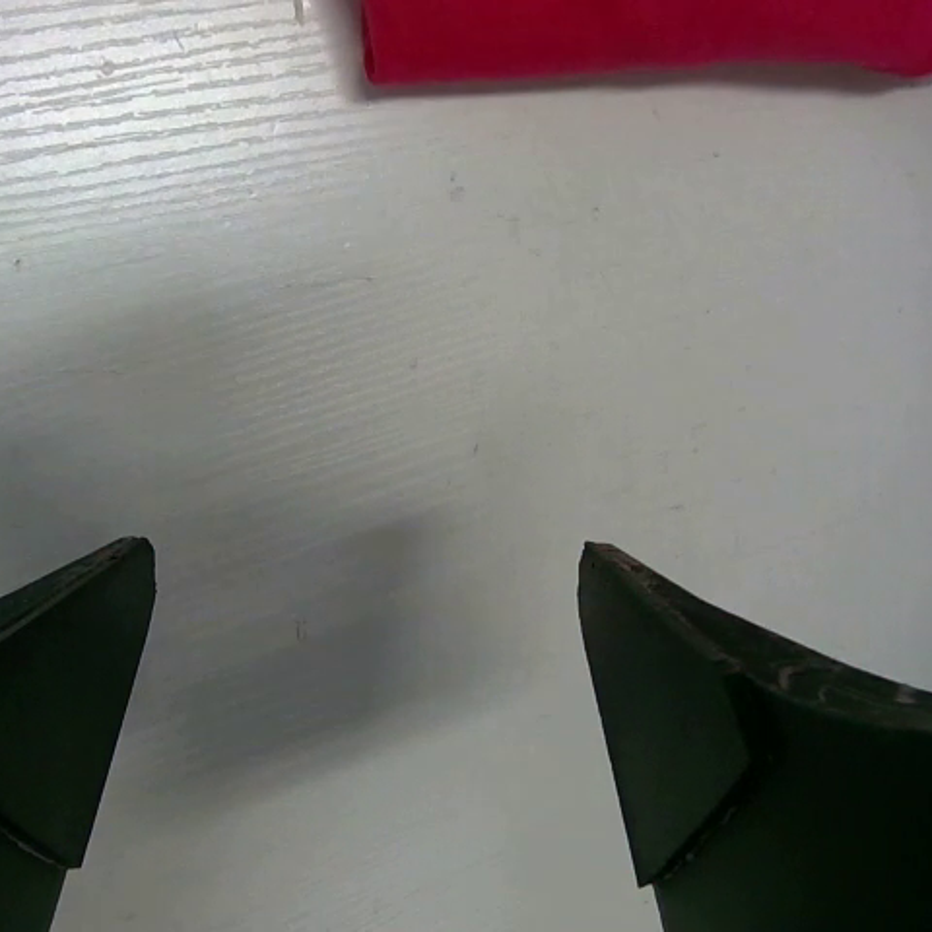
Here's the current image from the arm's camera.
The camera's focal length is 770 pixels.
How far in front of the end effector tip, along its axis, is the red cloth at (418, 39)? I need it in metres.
About 0.093 m.
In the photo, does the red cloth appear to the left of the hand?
Nope.
